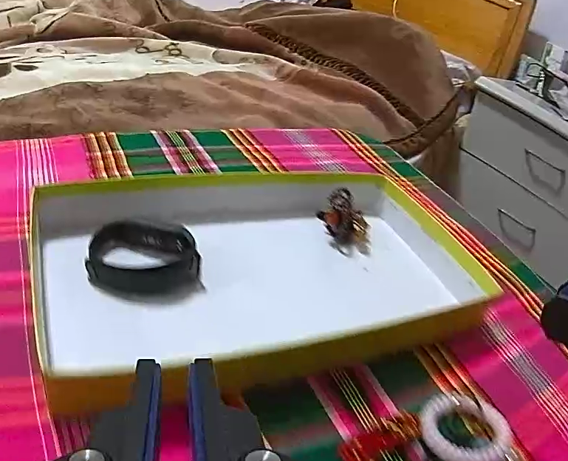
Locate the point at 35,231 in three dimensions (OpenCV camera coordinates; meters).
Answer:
(-0.141, 0.000, 0.232)

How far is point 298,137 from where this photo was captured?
0.506 metres

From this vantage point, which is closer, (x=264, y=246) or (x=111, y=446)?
(x=111, y=446)

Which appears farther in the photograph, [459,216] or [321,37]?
[321,37]

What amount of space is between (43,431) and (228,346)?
104 mm

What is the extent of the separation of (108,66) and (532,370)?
2.518 ft

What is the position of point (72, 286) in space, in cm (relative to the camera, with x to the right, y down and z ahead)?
(-11.9, 3.1, 23.5)

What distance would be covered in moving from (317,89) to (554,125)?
0.505m

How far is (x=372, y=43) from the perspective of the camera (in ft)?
3.118

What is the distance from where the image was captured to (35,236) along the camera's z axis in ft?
0.753

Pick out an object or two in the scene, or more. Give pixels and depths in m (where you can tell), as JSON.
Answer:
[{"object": "brown blanket", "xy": [74, 71], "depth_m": 0.686}, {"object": "dark beaded bracelet", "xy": [346, 222]}, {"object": "red bracelet", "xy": [377, 444]}, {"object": "black band", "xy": [145, 253]}, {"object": "white bead bracelet", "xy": [466, 433]}]

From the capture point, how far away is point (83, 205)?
27.4 centimetres

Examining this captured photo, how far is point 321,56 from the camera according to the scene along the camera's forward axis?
988mm

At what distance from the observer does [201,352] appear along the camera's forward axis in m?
0.222

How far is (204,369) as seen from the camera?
0.110 meters

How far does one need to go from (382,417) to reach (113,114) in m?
0.543

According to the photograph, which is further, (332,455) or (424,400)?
(424,400)

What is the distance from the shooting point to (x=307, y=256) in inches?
12.37
